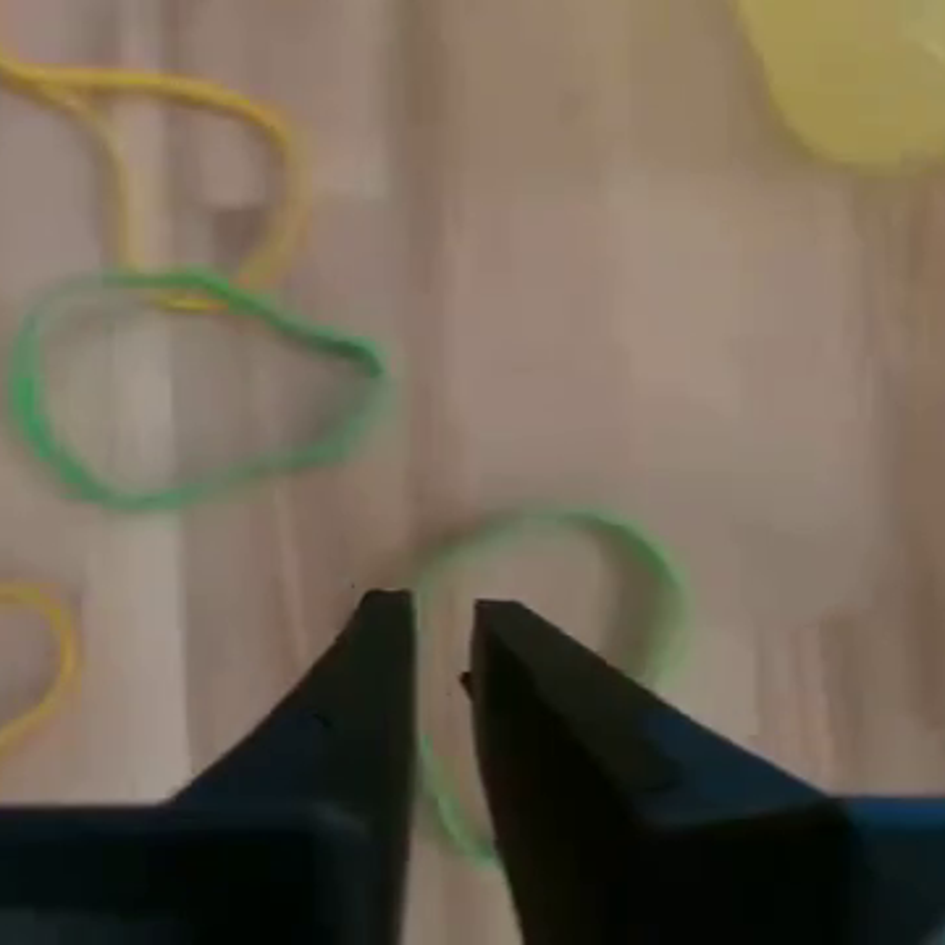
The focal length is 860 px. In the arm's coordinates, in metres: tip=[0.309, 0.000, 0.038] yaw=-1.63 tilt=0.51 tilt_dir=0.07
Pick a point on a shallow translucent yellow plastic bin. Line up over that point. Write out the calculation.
Shallow translucent yellow plastic bin: at (906, 77)
Going straight down, the gripper lands at: (448, 615)
Error right in the image ≈ 0.089 m
Error up in the image ≈ 0.102 m
Image right, in the arm's axes = (cos(yaw), sin(yaw)) = (cos(-1.63), sin(-1.63)) = (-0.059, -0.998)
Image up, in the arm's axes = (-sin(yaw), cos(yaw)) = (0.998, -0.059)
Move = error right × image right + error up × image up = 0.089 × (-0.059, -0.998) + 0.102 × (0.998, -0.059) = (0.097, -0.095) m
Goal = tip + move = (0.309, 0.000) + (0.097, -0.095) = (0.406, -0.095) m
Distance to move = √(0.097² + (-0.095)²) = 0.136 m
Lined up already (within 0.02 m)? 0.136 ≥ 0.02, so no
